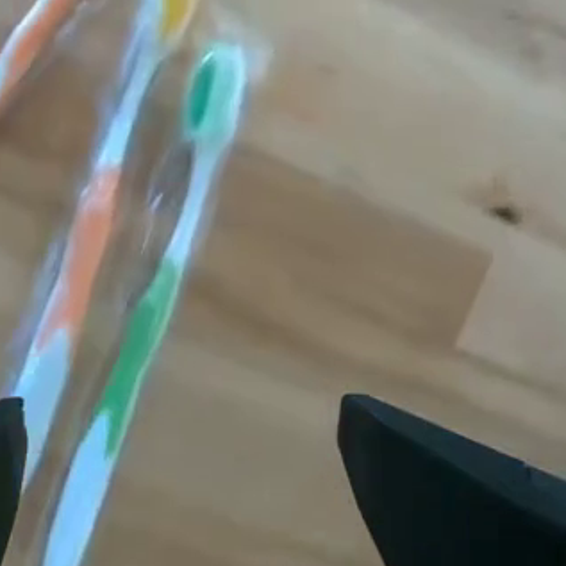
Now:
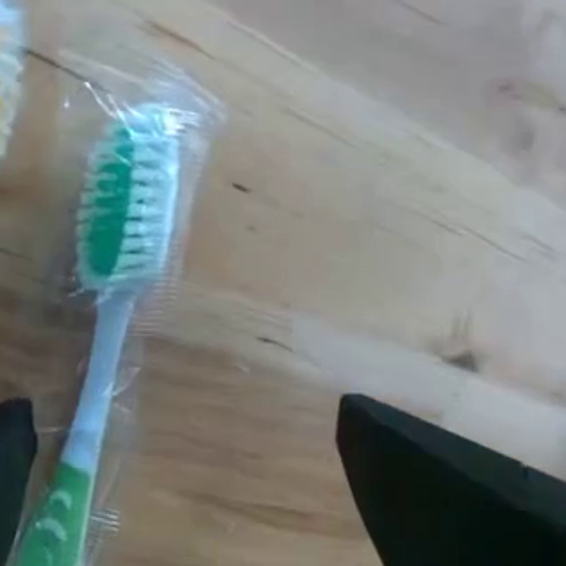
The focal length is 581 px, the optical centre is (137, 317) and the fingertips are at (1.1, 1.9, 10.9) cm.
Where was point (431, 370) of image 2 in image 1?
[477, 219]
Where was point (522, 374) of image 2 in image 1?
[562, 235]
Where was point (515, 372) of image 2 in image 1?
[555, 232]
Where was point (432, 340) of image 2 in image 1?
[477, 194]
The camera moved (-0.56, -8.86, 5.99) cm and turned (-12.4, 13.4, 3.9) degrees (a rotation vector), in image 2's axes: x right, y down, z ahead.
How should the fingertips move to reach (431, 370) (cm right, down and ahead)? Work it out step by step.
Match in image 1: (477, 219)
Lens distortion: small
Without the rotation = (477, 219) rotated by (12.4, -13.4, -3.9) degrees = (317, 81)
Shift in y = 81 − 370 = -289 px
Pixels from centre = 81 − 317 = -236 px
Depth = (focal length × move down − pixels from centre × move ahead) / shift = (581 × (-8.86) − (-236) × 5.99) / (-289) = (-5147.66 − (-1413.64)) / (-289) = -3734.02 / (-289) = 12.9 cm
Right of the camera = (x − centre x) × depth / focal length = (431 − 137) × 12.9 / 581 = 6.5 cm
Down from the camera = (y − centre y) × depth / focal length = (370 − 317) × 12.9 / 581 = 1.2 cm
From the fingertips = (right, down, depth) − fingertips = (6.5, 1.2, 12.9) − (1.1, 1.9, 10.9) = (5.4, -0.7, 2.0) cm
Would the fingertips close on that exact spot? no
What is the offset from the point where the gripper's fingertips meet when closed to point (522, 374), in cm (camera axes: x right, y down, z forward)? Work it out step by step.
Match in image 1: (562, 235)
Lens distortion: small
Without the rotation = (562, 235) rotated by (12.4, -13.4, -3.9) degrees = (388, 97)
Shift in y = 97 − 374 = -277 px
Pixels from centre = 97 − 317 = -220 px
Depth = (focal length × move down − pixels from centre × move ahead) / shift = (581 × (-8.86) − (-220) × 5.99) / (-277) = (-5147.66 − (-1317.8)) / (-277) = -3829.86 / (-277) = 13.8 cm
Right of the camera = (x − centre x) × depth / focal length = (522 − 137) × 13.8 / 581 = 9.1 cm
Down from the camera = (y − centre y) × depth / focal length = (374 − 317) × 13.8 / 581 = 1.4 cm
From the fingertips = (right, down, depth) − fingertips = (9.1, 1.4, 13.8) − (1.1, 1.9, 10.9) = (8.0, -0.5, 2.9) cm
Would the fingertips close on that exact spot? no
